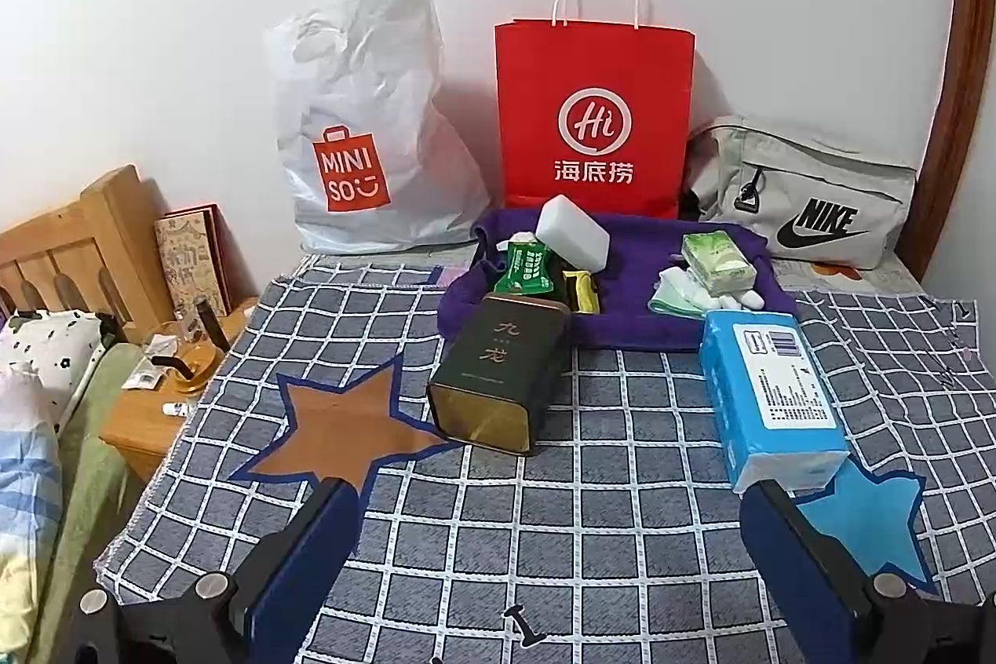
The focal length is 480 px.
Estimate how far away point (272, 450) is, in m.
0.354
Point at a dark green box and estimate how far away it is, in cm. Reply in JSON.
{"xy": [490, 390], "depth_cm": 33.3}
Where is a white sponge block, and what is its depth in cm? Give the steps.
Pixel: (564, 227)
Endpoints: (540, 209), (606, 261)
Size in the image = sqrt((606 - 540)**2 + (261 - 209)**2) = 84 px
Physical size ~ 8.9 cm
Depth = focal length * physical size / size in the image = 480 * 8.9 / 84 = 50.9 cm
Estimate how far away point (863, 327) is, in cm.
49.6
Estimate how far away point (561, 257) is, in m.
0.508
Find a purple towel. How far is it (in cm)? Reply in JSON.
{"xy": [643, 244], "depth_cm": 59.2}
